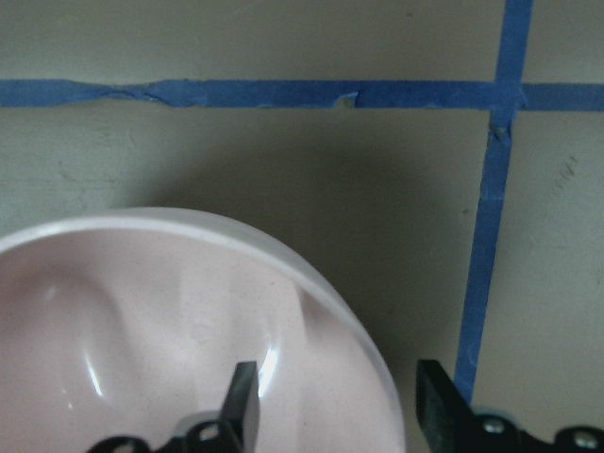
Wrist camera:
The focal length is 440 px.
Compute the depth of point (554, 231) in camera coordinates. Answer in cm. A rough figure will do.
18

Compute the depth of point (215, 341) in camera coordinates. Answer in cm. A rough figure will do.
19

Compute the depth of point (63, 352) in camera coordinates. Answer in cm. A rough figure will do.
17

Compute the depth of point (542, 105) in camera coordinates. Answer in cm. A rough figure will do.
16

Compute the depth of point (435, 93) in camera coordinates. Answer in cm. A rough figure will do.
16

